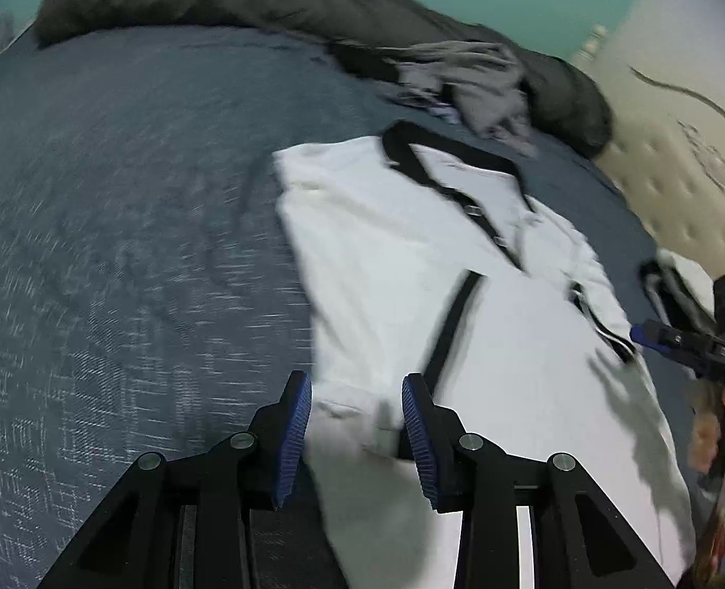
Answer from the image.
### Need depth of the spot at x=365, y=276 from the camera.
Around 20.6 centimeters.

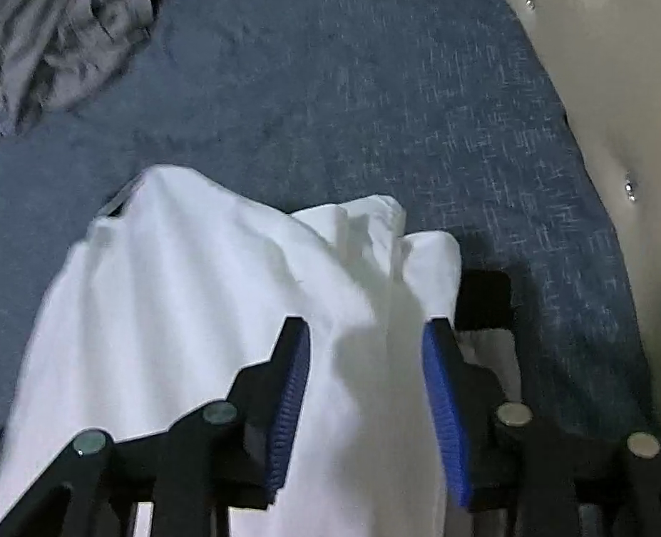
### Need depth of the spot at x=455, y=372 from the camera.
Around 9.0 centimeters.

